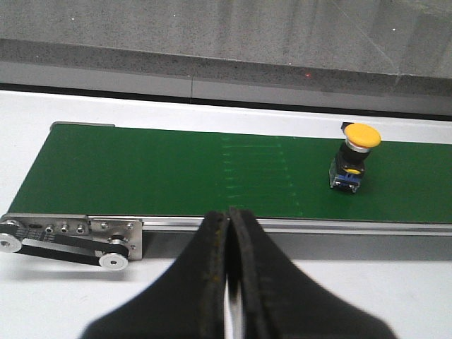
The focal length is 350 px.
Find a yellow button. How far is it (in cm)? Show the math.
Location: (361, 134)
Edges: (345, 131), (380, 138)
Size in the image = √((380 - 345)² + (138 - 131)²) = 36 px
Actual size ≈ 3.6 cm
Distance = focal length × actual size / size in the image = 350 × 3.6 / 36 = 35.0 cm
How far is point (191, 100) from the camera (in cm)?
65.4
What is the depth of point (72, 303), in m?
0.34
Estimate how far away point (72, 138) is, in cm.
42.8
